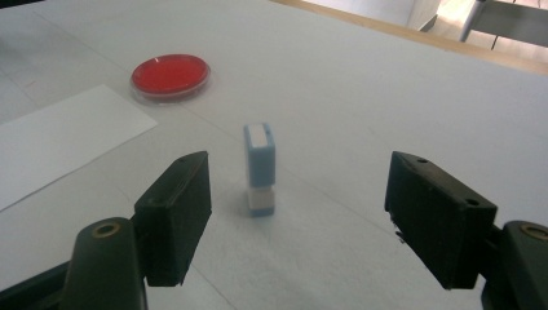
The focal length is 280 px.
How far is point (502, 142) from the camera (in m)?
0.238
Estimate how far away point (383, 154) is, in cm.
22.6
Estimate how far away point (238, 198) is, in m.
0.194
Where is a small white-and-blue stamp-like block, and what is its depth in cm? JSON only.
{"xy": [257, 133], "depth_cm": 15.1}
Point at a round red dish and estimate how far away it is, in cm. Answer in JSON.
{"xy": [169, 75], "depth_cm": 28.7}
